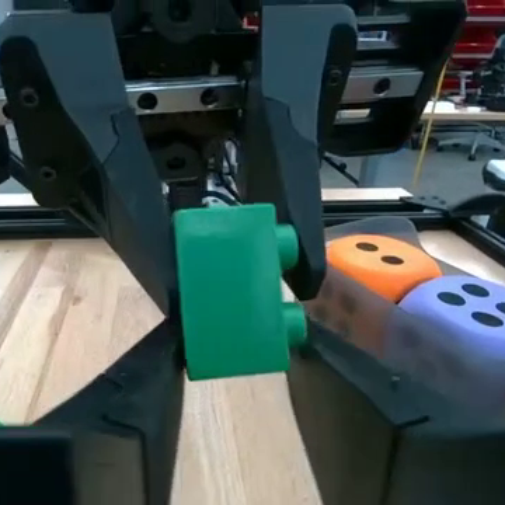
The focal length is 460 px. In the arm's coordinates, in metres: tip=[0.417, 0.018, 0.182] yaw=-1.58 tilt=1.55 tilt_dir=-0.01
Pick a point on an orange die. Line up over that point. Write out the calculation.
Orange die: at (375, 258)
Where the gripper would land: below the image
Error right in the image ≈ 0.132 m
Error up in the image ≈ 0.231 m
Image right, in the arm's axes = (cos(yaw), sin(yaw)) = (cos(-1.58), sin(-1.58)) = (-0.009, -1.000)
Image up, in the arm's axes = (-sin(yaw), cos(yaw)) = (1.000, -0.009)
Move = error right · image right + error up · image up = 0.132 · (-0.009, -1.000) + 0.231 · (1.000, -0.009) = (0.230, -0.134) m
Target = tip + move = (0.417, 0.018) + (0.230, -0.134) = (0.647, -0.116) m
Length of the move = √(0.230² + (-0.134)²) = 0.266 m
Lined up already (within 0.02 m)? 0.266 ≥ 0.02, so no
